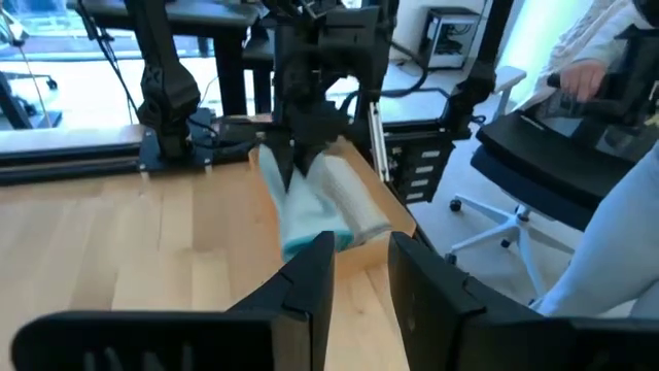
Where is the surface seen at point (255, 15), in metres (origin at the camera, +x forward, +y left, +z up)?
(0.874, 0.202, 0.456)

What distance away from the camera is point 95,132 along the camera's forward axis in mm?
654

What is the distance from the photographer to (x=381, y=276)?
47.9cm

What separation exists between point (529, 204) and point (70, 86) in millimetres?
3120

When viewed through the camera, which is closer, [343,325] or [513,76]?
[343,325]

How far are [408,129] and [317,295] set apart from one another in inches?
29.46

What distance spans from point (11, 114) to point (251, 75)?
1.566 m

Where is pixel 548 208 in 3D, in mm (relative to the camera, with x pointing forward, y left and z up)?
(1169, -763, -69)

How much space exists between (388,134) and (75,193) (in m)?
0.610

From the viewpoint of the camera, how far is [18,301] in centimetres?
40.2

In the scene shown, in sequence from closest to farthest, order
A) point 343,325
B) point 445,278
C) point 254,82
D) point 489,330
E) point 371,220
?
point 489,330 < point 445,278 < point 343,325 < point 371,220 < point 254,82

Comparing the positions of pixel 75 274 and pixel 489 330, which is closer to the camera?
pixel 489 330

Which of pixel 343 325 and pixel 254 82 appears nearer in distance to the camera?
pixel 343 325

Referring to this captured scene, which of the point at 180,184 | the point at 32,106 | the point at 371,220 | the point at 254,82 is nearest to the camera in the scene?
the point at 371,220

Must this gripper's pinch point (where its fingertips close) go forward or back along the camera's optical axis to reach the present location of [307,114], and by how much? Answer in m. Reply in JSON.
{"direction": "forward", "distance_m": 0.260}

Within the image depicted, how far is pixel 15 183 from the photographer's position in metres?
0.550

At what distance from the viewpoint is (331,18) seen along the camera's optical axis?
13.98 inches

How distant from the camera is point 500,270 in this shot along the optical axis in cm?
151.6

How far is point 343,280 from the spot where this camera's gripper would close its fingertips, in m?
0.375

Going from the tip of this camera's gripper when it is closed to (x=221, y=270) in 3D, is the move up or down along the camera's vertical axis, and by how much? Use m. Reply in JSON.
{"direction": "down", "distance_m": 0.094}

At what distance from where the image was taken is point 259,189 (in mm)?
599

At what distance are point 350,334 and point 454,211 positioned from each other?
4.992ft

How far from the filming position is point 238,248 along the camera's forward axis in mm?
494

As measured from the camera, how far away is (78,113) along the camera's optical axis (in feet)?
7.331

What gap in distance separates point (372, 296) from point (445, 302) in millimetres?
410

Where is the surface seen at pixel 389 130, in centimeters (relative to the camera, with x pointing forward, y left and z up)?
(76.1, -13.0, 13.4)

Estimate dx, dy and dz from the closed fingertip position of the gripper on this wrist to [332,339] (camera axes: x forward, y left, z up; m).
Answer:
(0.293, 0.011, -0.163)
